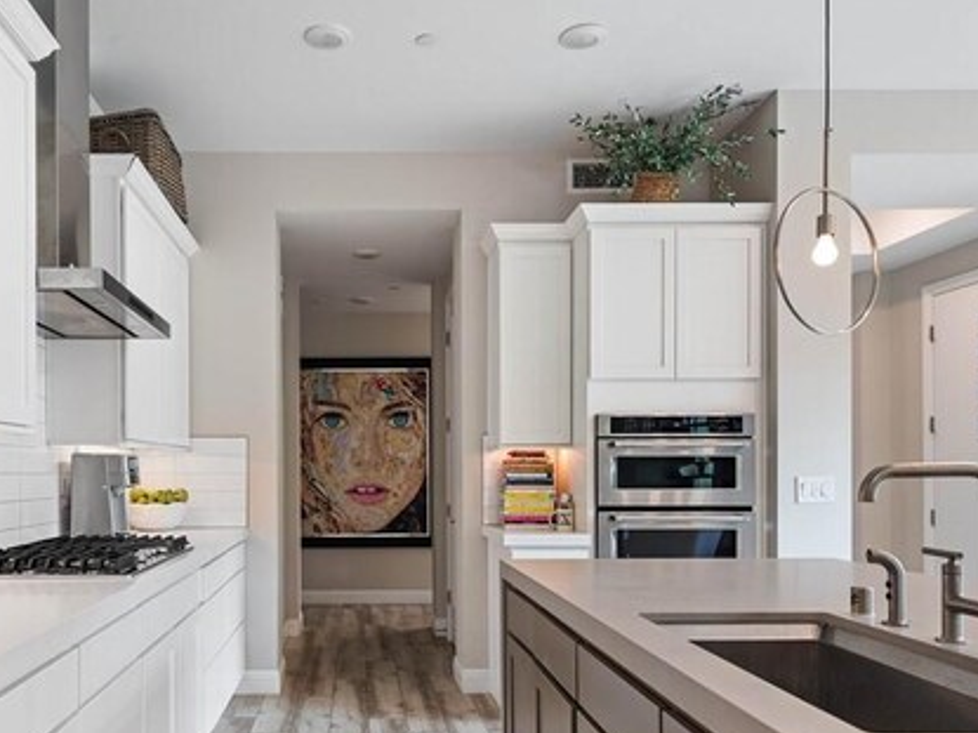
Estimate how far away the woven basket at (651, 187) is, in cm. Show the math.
Edge pixels: (630, 188), (679, 188)
Real size ≈ 23.1 cm
Size in the image = 679 − 630 = 49 px
Focal length ≈ 850 px
Distance from the camera = focal length × real size / size in the image = 850 × 23.1 / 49 = 400.7 cm
